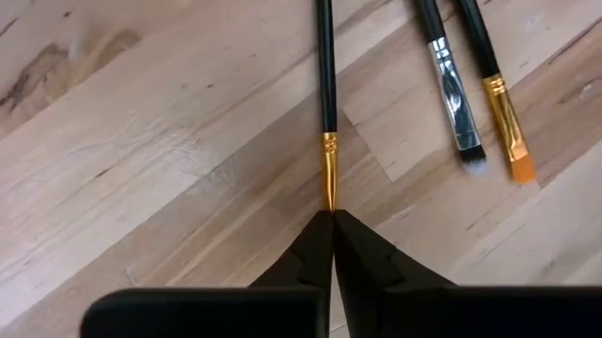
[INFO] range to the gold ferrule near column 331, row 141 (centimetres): 9
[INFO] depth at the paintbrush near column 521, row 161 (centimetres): 11
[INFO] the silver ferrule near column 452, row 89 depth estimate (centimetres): 10
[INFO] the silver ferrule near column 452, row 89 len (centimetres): 4
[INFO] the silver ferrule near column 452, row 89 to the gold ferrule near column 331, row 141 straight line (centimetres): 4
